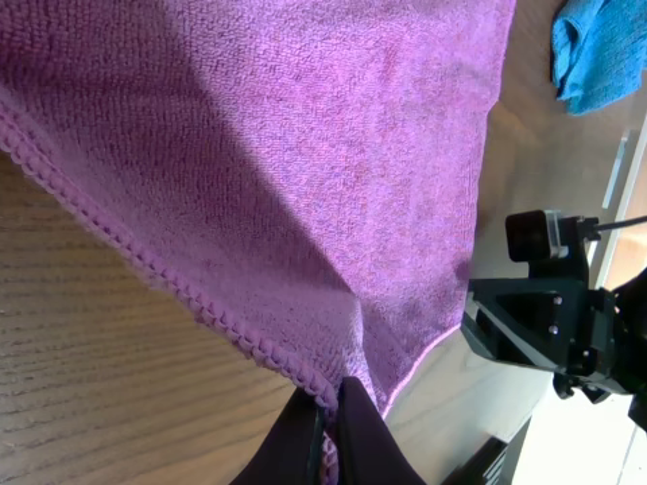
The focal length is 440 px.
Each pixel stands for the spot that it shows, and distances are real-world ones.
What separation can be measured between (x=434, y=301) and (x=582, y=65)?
0.983 feet

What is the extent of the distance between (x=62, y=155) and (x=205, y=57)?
53 mm

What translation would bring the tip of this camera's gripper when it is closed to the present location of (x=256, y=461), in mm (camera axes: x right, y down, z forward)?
(-9, -4, -36)

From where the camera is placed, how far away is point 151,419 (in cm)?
16.0

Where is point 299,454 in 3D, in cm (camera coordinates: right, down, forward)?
(-0.3, 3.0, 6.1)

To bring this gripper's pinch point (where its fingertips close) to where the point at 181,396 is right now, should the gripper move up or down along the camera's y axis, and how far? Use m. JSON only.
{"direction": "down", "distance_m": 0.025}

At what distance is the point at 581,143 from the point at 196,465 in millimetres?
604

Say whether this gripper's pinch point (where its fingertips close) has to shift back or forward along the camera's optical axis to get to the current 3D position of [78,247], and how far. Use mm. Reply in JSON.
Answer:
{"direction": "forward", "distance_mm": 30}

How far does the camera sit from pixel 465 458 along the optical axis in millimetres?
531

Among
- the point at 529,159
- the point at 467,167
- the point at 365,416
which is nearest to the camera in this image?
the point at 365,416

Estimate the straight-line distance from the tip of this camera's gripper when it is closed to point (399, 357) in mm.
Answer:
205

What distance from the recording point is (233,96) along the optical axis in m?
0.149

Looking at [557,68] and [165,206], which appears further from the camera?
[557,68]

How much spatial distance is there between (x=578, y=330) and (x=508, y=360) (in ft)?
0.180

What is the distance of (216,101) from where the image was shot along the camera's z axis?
0.476ft

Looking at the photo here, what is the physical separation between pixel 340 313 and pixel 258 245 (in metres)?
0.072

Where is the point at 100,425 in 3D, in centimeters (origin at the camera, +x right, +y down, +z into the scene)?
(-7.4, 6.1, 14.5)

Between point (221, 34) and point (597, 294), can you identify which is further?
point (597, 294)

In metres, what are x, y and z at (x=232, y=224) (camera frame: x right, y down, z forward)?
(-0.034, -0.007, 0.163)

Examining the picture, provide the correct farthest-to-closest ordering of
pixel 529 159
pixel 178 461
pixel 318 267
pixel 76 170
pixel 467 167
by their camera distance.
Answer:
pixel 529 159, pixel 467 167, pixel 318 267, pixel 178 461, pixel 76 170

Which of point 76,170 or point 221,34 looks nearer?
point 76,170

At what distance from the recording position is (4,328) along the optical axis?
116 millimetres

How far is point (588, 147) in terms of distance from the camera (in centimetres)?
62.2

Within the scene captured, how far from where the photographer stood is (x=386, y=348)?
0.906ft

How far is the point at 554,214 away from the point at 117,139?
32.7cm

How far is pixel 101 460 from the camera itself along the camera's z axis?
0.487 ft

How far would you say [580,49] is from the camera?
40.6cm
